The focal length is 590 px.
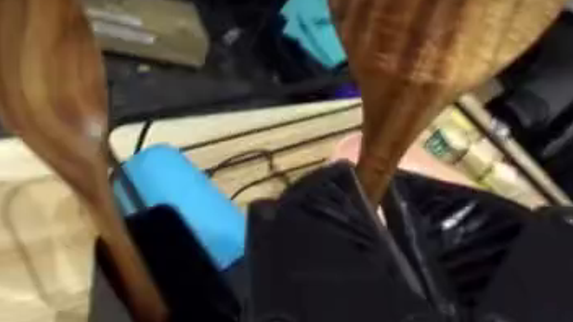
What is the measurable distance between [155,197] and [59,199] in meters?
0.101

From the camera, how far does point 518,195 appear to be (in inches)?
29.49

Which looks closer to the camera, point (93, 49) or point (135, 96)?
point (93, 49)

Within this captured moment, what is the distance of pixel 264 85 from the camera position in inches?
87.84

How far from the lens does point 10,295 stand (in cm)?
37.0

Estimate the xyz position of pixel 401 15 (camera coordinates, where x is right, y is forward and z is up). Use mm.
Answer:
(33, 175, 43)

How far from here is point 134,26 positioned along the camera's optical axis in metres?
1.912

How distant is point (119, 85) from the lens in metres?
1.840

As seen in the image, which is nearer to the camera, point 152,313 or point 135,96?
point 152,313

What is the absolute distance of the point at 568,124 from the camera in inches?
96.71

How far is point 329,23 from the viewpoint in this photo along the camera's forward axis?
209.3 cm

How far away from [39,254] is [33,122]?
0.191m

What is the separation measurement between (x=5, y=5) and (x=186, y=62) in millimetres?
1866

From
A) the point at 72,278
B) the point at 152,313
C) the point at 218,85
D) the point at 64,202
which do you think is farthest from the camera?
the point at 218,85

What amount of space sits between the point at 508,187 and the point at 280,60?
1601 millimetres

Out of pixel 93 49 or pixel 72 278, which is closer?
pixel 93 49

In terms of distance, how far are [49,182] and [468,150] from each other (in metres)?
0.480

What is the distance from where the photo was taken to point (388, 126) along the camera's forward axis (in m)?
0.185

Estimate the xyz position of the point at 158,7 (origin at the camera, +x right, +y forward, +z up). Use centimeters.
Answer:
(-45.3, 204.7, 54.5)

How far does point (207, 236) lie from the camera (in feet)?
1.196

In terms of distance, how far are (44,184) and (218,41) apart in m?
1.917

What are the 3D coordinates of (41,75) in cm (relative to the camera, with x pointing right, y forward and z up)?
(-10.6, 24.7, 3.7)

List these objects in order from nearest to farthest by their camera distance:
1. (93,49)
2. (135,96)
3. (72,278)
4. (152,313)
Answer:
(93,49)
(152,313)
(72,278)
(135,96)
